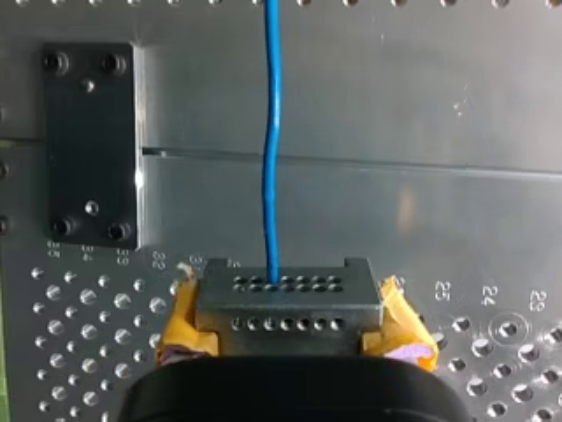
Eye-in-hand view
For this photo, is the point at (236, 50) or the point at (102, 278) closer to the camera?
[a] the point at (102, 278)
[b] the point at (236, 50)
b
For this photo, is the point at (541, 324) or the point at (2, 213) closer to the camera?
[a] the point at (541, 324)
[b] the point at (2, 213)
a
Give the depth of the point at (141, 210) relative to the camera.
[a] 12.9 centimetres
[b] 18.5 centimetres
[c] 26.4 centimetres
c
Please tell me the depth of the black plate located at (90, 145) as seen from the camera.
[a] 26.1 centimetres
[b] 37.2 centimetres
a
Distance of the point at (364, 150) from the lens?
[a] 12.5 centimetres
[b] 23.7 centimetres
b
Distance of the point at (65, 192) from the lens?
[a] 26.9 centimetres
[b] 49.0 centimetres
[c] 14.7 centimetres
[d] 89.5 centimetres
a
